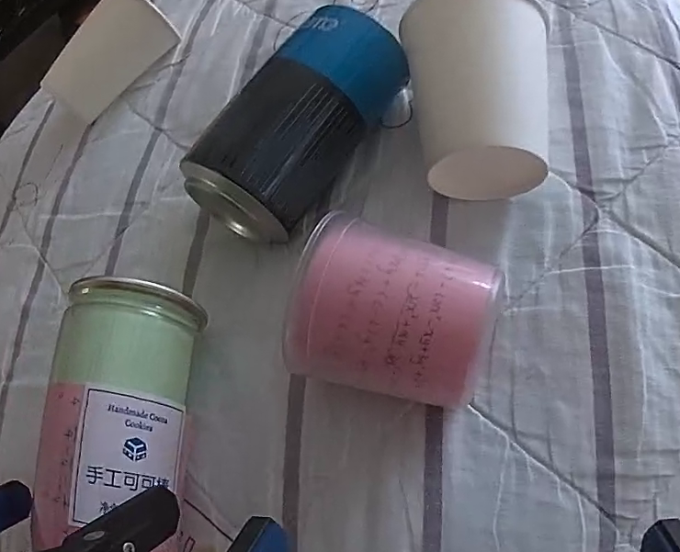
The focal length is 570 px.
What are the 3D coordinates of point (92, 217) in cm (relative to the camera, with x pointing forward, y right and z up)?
(34.0, -16.0, 4.3)

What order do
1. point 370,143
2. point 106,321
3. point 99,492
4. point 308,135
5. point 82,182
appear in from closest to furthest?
point 99,492 < point 106,321 < point 308,135 < point 370,143 < point 82,182

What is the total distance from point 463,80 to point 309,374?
0.137 m

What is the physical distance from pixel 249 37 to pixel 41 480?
0.303 metres

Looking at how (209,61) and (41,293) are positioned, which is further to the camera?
(209,61)

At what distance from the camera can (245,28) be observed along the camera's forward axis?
37.9 centimetres

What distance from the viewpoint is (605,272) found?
0.744ft

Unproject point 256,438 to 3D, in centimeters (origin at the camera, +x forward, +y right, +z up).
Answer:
(24.2, -3.8, -7.0)

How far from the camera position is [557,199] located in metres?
0.251

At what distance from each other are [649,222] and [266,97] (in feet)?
0.601

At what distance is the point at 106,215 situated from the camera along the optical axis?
0.337 m

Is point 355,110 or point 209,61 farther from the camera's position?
point 209,61

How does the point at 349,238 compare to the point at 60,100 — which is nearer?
the point at 349,238

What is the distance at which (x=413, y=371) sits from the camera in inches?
7.50

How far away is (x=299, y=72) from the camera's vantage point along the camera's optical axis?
253 mm

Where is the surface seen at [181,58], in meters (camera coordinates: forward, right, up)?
(0.387, -0.121, 0.162)

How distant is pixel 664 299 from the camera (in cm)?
21.5

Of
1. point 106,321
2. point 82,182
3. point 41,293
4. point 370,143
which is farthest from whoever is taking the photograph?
point 82,182

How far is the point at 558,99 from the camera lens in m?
0.274

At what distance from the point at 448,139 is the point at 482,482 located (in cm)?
14.0

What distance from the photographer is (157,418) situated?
216 mm
